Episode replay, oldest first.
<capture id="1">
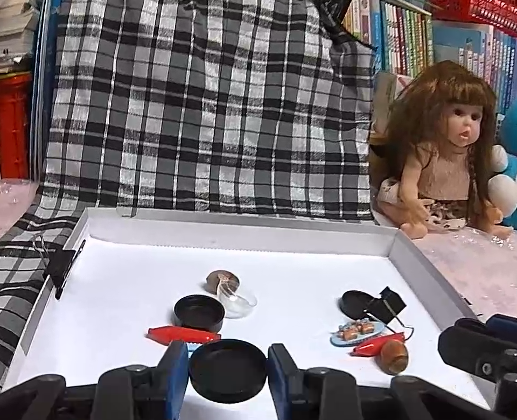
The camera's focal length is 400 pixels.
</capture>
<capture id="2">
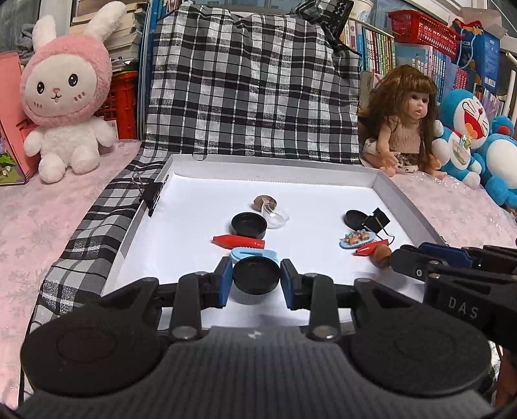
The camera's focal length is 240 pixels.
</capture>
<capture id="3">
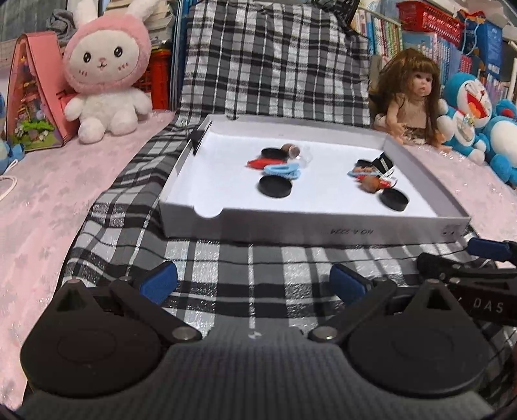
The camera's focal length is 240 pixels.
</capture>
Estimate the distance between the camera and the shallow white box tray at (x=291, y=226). About 17.3 centimeters from the camera.
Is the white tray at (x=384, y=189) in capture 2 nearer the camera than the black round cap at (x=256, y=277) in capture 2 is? no
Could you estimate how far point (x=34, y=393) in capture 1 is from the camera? It's about 7.7 centimeters away.
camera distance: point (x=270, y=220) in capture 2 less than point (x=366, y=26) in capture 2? yes
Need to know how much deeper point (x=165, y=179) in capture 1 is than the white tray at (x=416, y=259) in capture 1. I'd say 8.9 centimeters.
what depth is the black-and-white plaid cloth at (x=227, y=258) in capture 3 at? It's roughly 17.2 centimeters from the lens.
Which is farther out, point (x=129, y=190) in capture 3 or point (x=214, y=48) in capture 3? Point (x=214, y=48) in capture 3, I'd say.
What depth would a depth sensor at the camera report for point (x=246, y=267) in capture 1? The camera is 33.8 centimeters from point (x=246, y=267) in capture 1.
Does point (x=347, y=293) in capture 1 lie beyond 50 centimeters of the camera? no
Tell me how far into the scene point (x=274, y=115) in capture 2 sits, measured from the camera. The camera is 39.6 centimeters from point (x=274, y=115) in capture 2.
